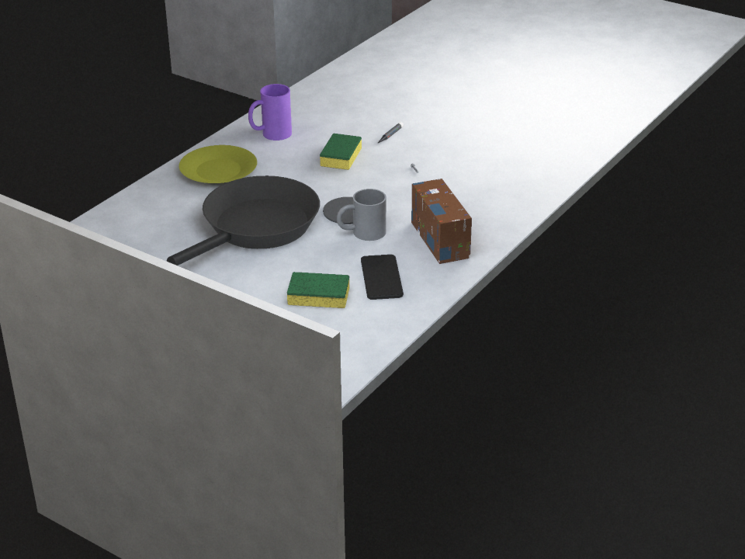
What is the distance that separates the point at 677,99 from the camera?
127.37 inches

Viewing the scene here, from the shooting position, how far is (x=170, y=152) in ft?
14.367

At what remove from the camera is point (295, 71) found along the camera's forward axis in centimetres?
465.3

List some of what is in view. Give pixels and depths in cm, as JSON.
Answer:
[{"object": "plate", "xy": [217, 164], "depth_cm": 296.2}, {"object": "phone", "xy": [381, 276], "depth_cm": 258.5}]

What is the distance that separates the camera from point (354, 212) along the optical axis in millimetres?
2693

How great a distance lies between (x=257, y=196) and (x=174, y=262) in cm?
36.8

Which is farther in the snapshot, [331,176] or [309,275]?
[331,176]

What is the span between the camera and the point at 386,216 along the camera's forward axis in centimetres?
270.7

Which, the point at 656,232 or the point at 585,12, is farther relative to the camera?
the point at 656,232

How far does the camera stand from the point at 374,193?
8.914 ft

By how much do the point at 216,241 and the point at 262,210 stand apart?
0.669ft

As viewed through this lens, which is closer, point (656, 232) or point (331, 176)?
point (331, 176)

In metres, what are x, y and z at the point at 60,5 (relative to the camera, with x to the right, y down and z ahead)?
(-1.255, -1.099, 5.391)

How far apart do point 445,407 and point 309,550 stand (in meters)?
0.899

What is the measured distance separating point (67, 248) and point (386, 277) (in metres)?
0.601

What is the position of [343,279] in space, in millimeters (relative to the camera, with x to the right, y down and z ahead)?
(-55, -1, 2541)

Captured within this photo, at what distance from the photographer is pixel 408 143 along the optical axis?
3.046 meters

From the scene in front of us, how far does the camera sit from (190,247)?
2.571 meters
